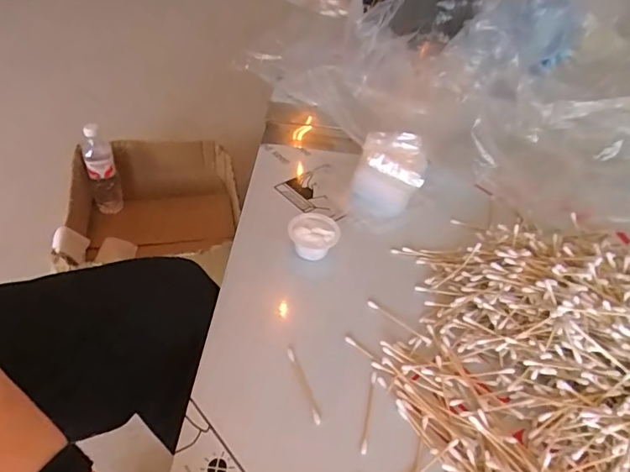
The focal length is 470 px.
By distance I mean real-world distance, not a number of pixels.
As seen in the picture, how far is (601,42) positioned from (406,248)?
523mm

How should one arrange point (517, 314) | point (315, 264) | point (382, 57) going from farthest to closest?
point (382, 57)
point (315, 264)
point (517, 314)

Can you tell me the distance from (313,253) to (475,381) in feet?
0.637

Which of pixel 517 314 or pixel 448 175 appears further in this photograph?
pixel 448 175

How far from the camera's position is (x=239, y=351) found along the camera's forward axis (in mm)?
413

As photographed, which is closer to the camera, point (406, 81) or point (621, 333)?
point (621, 333)

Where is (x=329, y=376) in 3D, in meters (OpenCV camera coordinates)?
(0.013, 0.122, 0.408)

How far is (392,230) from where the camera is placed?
1.782ft

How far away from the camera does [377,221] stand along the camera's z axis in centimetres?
55.2

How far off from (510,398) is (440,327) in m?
0.083

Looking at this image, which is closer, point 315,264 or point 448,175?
point 315,264

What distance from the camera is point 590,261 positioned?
405 millimetres

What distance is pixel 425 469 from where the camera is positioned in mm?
355

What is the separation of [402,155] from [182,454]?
1.394 ft

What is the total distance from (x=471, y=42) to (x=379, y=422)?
58.5 centimetres

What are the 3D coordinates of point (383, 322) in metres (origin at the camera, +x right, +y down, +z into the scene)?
(0.066, 0.083, 0.452)

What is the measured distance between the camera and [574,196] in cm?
60.0

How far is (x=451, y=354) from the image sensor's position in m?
0.425

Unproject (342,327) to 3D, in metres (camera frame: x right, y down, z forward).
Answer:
(0.026, 0.087, 0.446)

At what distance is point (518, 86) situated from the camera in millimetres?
629

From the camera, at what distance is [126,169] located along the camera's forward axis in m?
1.232

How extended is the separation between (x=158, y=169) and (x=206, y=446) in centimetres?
97.9

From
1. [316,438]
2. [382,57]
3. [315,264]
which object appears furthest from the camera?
[382,57]
